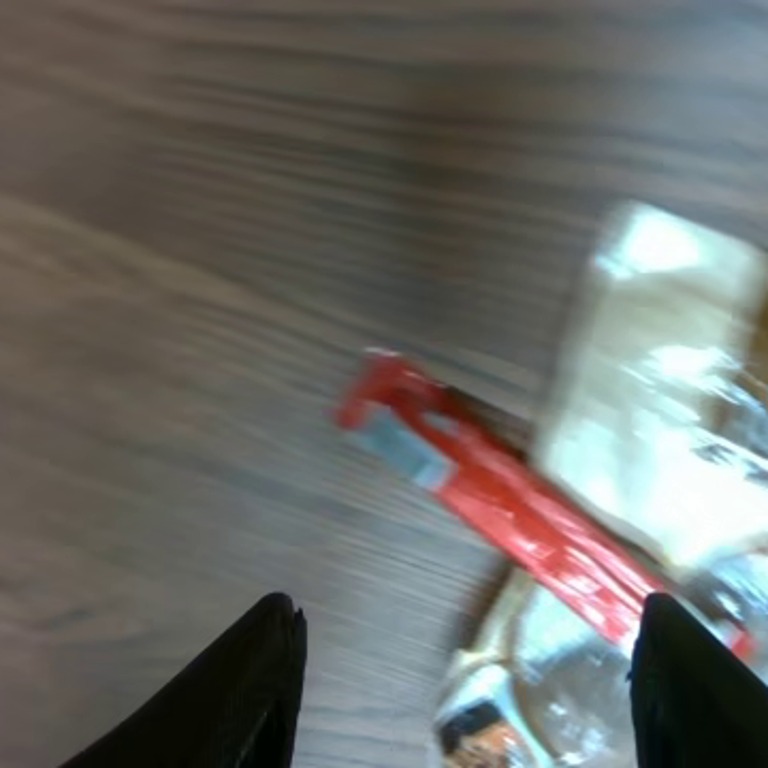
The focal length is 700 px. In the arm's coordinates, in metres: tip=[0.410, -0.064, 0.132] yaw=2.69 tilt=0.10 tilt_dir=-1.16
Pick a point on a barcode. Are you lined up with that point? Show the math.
Barcode: at (385, 436)
Going straight down, the gripper lands at: (494, 329)
Offset right in the image ~ -0.036 m
Offset up in the image ~ -0.038 m
Image right, in the arm's axes = (cos(yaw), sin(yaw)) = (cos(2.69), sin(2.69)) = (-0.900, 0.436)
Image up, in the arm's axes = (-sin(yaw), cos(yaw)) = (-0.436, -0.900)
Move = offset right * image right + offset up * image up = -0.036 * (-0.900, 0.436) + (-0.038) * (-0.436, -0.900) = (0.049, 0.019) m
Goal = tip + move = (0.410, -0.064) + (0.049, 0.019) = (0.459, -0.045) m
Length of the move = sqrt(0.049**2 + 0.019**2) = 0.053 m
Lined up (within 0.02 m)? 0.053 >= 0.02, so no
